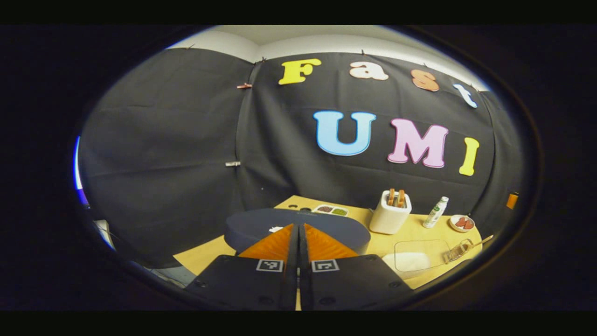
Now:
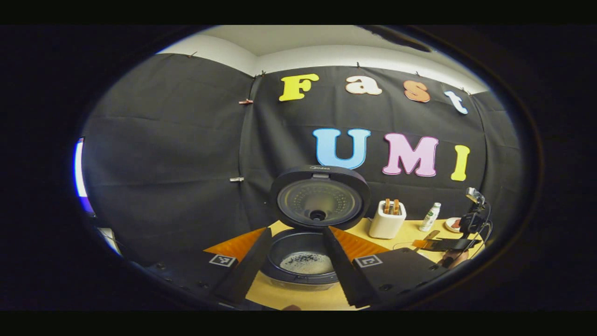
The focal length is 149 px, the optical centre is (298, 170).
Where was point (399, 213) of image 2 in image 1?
[404, 206]
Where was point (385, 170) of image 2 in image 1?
[391, 157]
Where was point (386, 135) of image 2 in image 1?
[393, 120]
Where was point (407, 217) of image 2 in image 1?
[413, 211]
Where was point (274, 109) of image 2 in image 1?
[273, 92]
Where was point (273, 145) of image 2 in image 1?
[271, 129]
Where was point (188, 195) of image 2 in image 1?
[182, 181]
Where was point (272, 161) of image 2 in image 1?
[270, 145]
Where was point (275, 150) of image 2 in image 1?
[274, 134]
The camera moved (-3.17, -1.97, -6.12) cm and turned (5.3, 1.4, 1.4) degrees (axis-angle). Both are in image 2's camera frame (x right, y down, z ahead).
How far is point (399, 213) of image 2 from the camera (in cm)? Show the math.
Same point in image 1: (404, 206)
Lens distortion: too large to triangulate
Depth by eye ≈ 54.8 cm
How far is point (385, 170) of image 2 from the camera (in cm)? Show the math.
Same point in image 1: (391, 157)
Lens distortion: too large to triangulate
Depth by eye ≈ 80.2 cm
